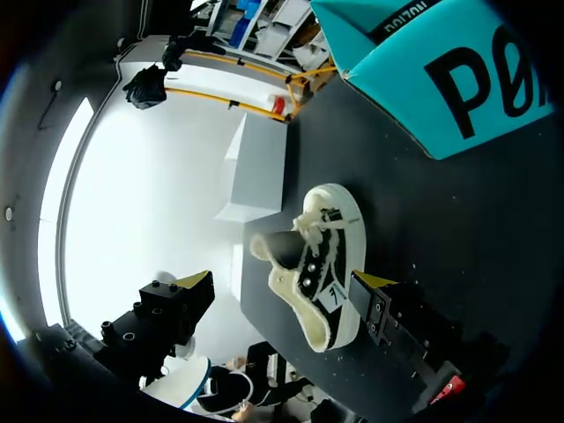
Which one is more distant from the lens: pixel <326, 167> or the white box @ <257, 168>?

the white box @ <257, 168>

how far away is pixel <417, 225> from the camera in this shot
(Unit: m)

0.171 m

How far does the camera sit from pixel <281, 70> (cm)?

183.0 cm

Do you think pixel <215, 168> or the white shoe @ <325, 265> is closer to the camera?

the white shoe @ <325, 265>

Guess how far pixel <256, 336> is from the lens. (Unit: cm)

156.8 cm

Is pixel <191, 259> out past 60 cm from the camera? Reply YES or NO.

YES

